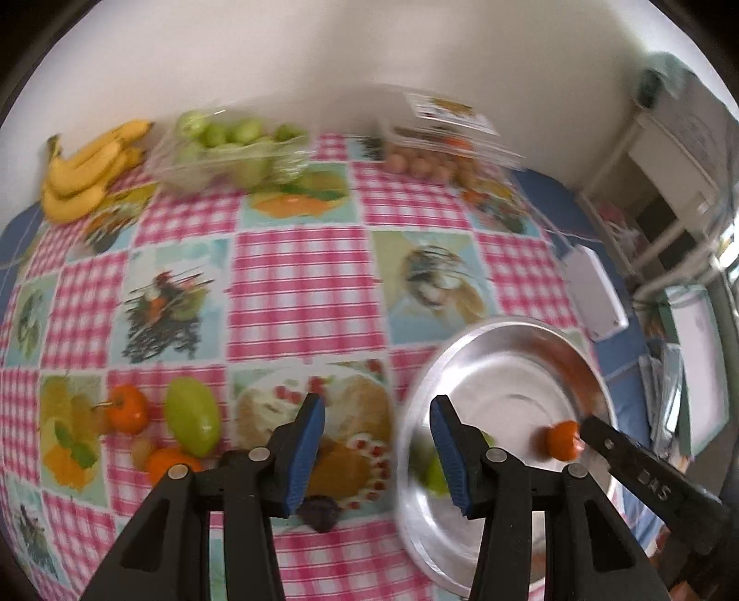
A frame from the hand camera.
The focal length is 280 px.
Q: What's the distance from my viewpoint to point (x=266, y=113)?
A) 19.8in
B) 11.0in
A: B) 11.0in
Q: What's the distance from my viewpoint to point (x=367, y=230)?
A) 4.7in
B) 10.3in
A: B) 10.3in
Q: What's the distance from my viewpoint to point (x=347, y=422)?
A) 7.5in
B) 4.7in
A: A) 7.5in
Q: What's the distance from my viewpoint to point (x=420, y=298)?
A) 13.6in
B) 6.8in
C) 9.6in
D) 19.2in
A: C) 9.6in
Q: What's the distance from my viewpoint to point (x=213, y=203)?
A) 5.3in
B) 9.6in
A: B) 9.6in
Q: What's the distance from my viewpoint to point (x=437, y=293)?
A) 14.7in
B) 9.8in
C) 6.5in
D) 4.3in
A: B) 9.8in
